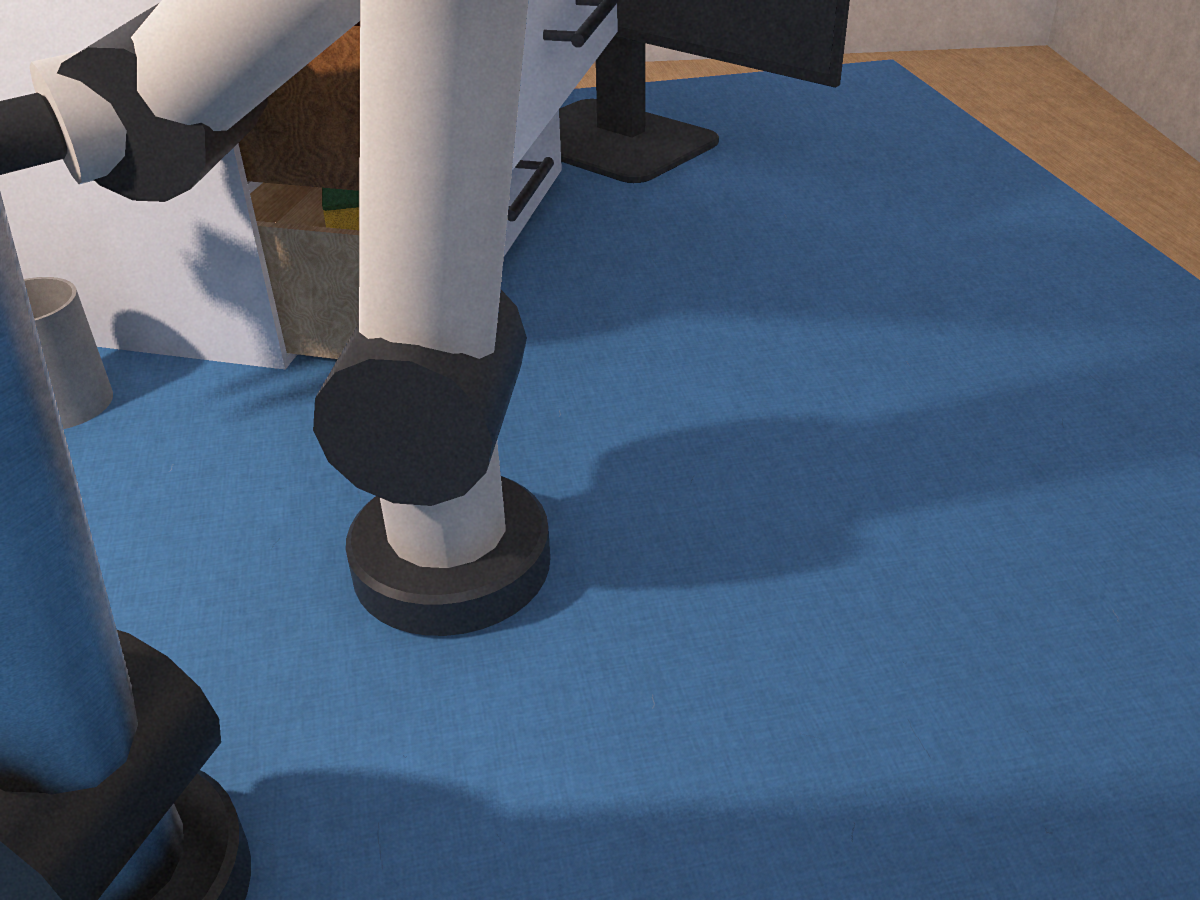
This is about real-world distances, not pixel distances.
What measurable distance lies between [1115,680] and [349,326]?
2.009ft

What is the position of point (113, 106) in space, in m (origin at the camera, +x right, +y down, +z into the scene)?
(-0.297, -0.209, 0.656)

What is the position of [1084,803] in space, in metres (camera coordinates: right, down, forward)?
(0.252, 0.184, 0.559)

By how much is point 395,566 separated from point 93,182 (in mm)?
427

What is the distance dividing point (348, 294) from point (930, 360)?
48.1cm

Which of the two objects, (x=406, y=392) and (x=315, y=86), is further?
(x=315, y=86)

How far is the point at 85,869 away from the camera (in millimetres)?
425

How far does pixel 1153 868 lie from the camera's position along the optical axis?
529 mm

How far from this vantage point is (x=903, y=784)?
57.0 cm

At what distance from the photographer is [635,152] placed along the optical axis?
4.077 feet

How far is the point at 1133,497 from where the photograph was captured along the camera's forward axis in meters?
0.752

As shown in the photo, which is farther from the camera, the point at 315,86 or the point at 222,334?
the point at 222,334

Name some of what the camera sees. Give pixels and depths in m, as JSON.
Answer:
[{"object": "monitor", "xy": [698, 30], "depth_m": 1.135}]

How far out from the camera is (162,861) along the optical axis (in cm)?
48.8

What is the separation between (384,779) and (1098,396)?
61.9 cm

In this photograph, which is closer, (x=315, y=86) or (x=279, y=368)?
(x=315, y=86)

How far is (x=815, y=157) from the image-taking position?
1.246 metres

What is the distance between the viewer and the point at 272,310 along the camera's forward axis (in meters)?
0.874
